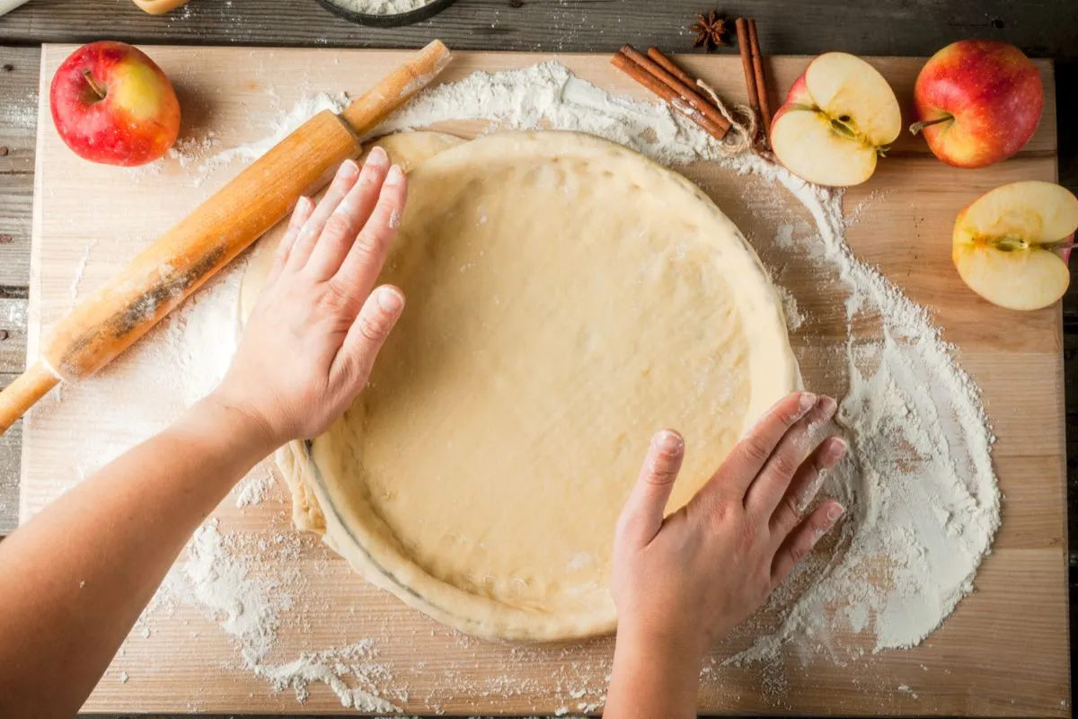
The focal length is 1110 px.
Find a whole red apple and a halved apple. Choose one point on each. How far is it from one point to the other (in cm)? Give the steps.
Whole red apple: pixel (114, 104), depth ≈ 62.5 cm
Halved apple: pixel (835, 120), depth ≈ 64.4 cm
Gap across the image ≈ 41.0 cm
Depth gap = 64.4 − 62.5 = 1.9 cm
Straight-line distance = √(gap across the image² + depth gap²) = √(41.0² + 1.9²) = 41.0 cm
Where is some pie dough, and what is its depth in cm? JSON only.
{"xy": [541, 382], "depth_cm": 64.2}
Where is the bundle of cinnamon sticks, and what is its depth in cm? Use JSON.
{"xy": [688, 86], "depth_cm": 66.6}
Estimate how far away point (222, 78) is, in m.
0.66
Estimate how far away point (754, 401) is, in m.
0.64
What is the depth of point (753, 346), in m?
0.64
